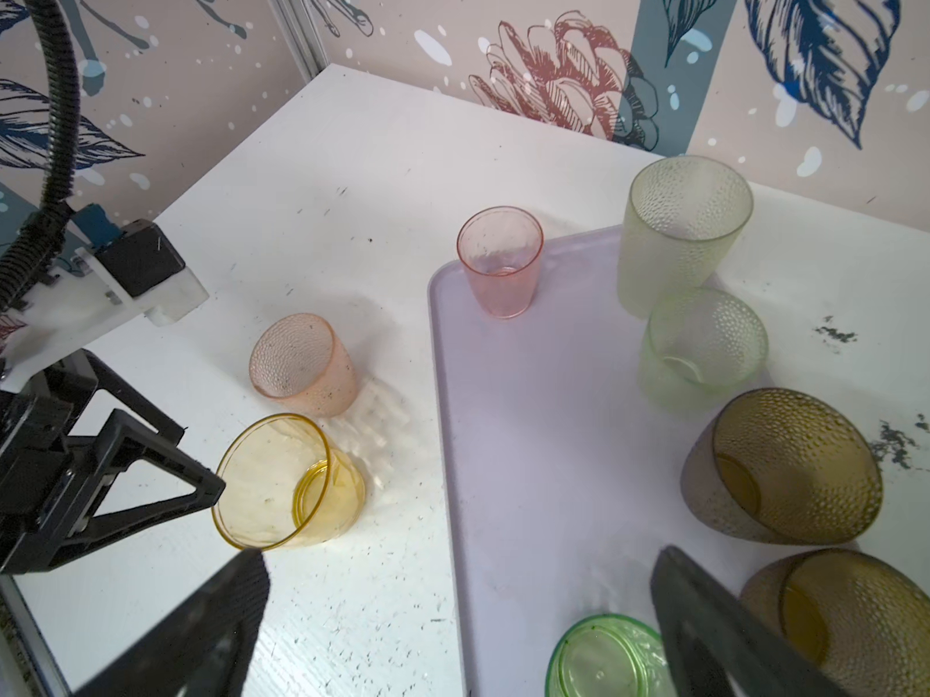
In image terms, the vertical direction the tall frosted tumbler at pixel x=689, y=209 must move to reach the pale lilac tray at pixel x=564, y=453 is down.
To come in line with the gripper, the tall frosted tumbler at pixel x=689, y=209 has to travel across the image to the left.
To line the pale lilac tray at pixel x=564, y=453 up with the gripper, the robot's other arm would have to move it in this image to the left.
